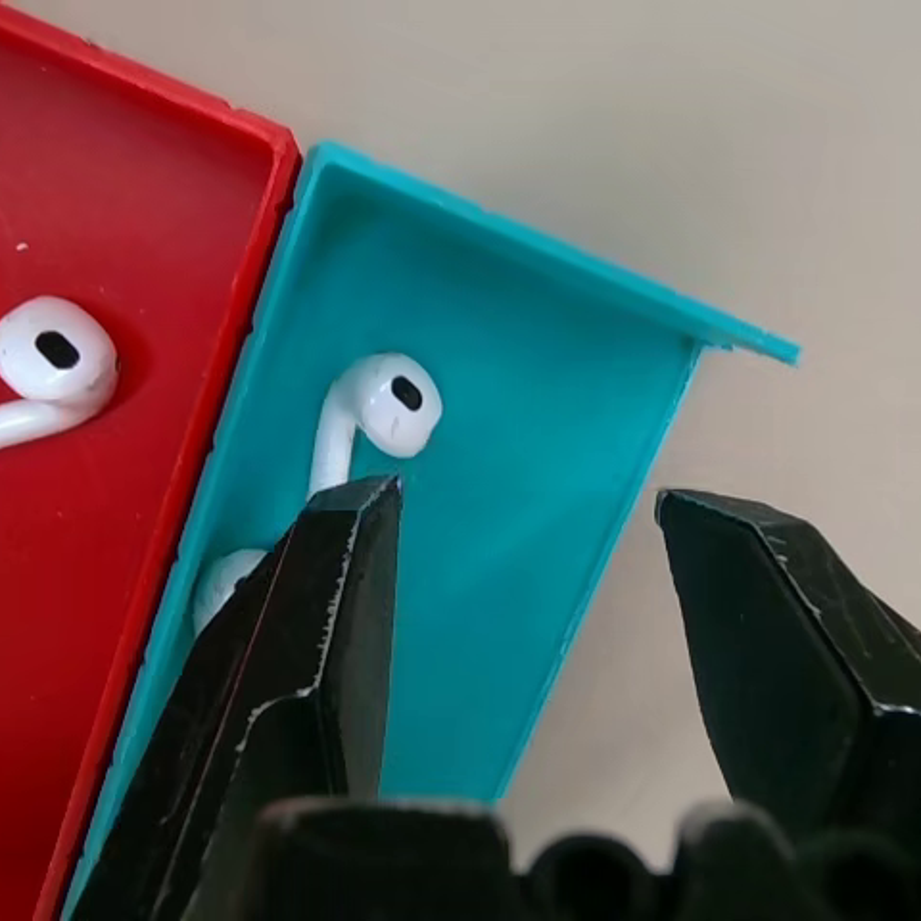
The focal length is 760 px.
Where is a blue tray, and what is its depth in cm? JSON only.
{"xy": [559, 355], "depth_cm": 13.0}
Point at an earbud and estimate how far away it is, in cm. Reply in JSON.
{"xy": [52, 354], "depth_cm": 10.5}
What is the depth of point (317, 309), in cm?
11.9
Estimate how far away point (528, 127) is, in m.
0.124
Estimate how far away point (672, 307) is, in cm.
11.1
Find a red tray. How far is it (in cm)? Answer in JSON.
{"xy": [52, 167], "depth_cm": 10.8}
